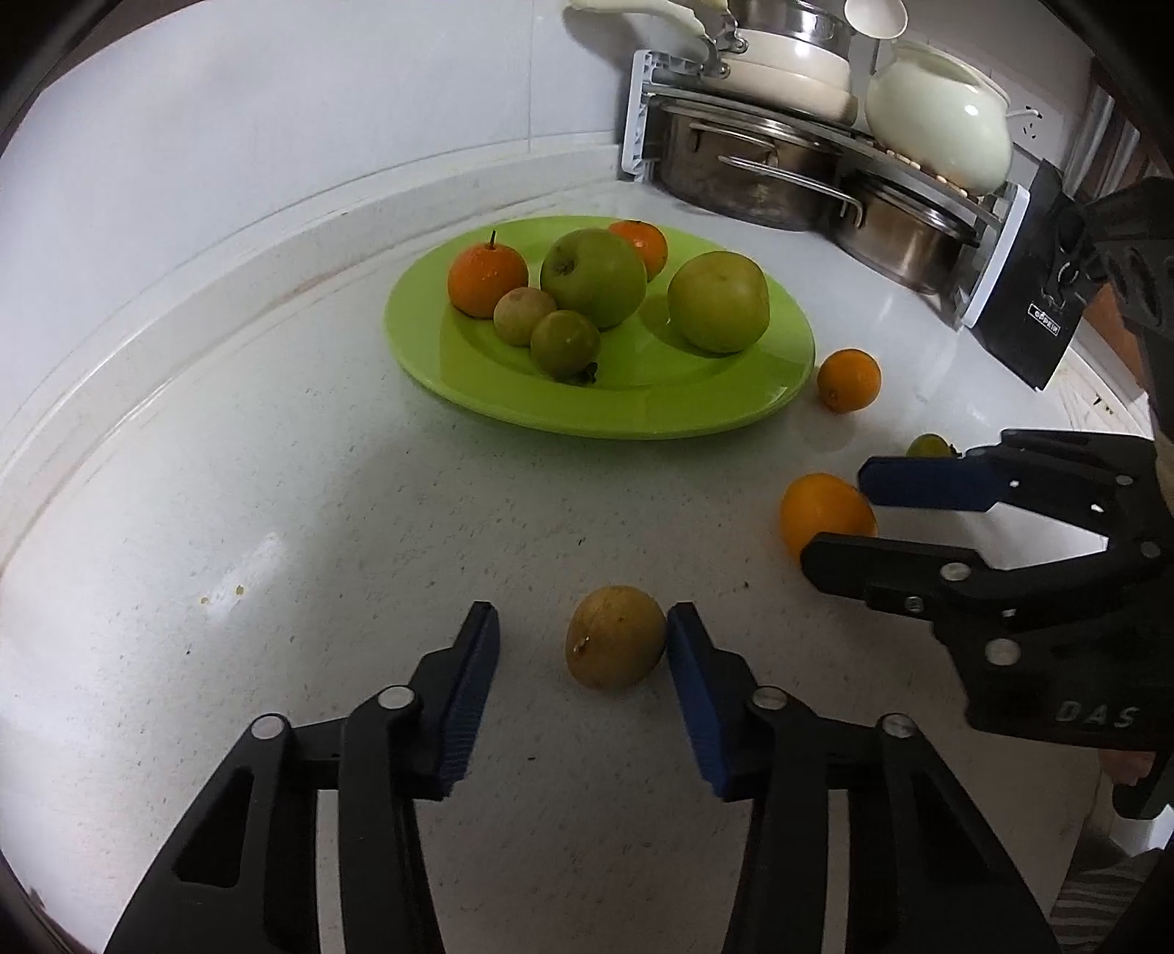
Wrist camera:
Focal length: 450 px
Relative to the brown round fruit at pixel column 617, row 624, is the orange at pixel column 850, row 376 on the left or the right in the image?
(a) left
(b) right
b
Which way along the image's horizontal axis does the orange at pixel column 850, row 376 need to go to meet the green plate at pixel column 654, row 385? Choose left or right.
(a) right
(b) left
b
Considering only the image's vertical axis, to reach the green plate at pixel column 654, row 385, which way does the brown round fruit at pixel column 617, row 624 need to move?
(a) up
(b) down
a
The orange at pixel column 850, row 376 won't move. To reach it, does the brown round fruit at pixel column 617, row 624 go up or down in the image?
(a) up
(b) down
a
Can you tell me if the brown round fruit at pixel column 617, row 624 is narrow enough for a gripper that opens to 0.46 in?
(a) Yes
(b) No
b
